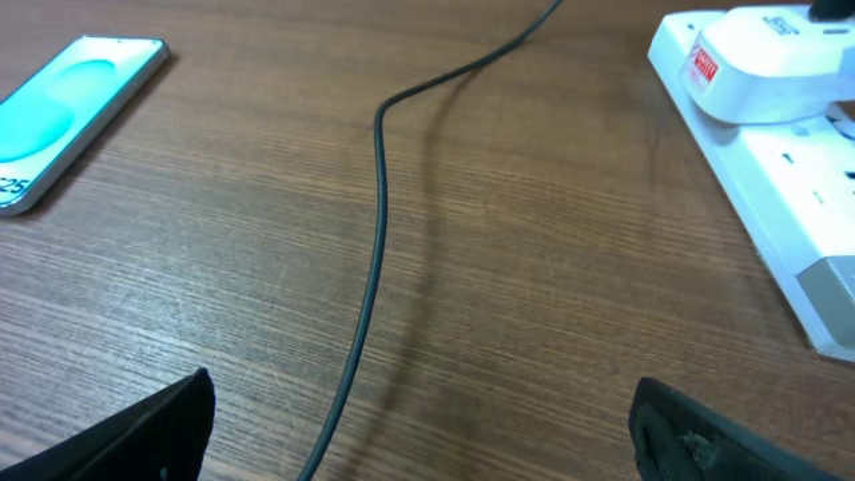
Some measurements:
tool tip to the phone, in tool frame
Move the gripper 20.6 cm left, 3.8 cm up and 17.7 cm forward.
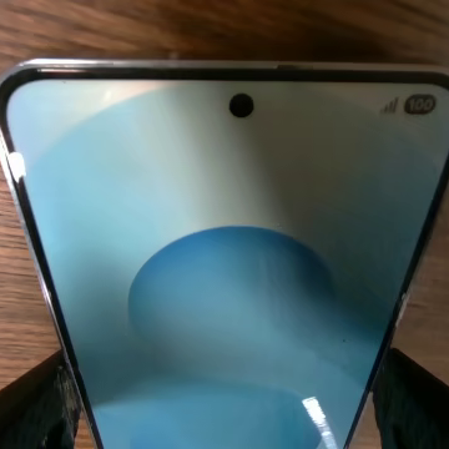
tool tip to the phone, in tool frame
Move the gripper 0.0 cm left, 4.8 cm up and 0.7 cm back.
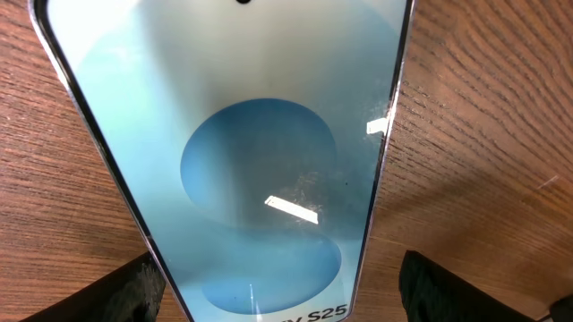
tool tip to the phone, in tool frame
Move the gripper 1.2 cm left, 5.7 cm up and 0.2 cm back.
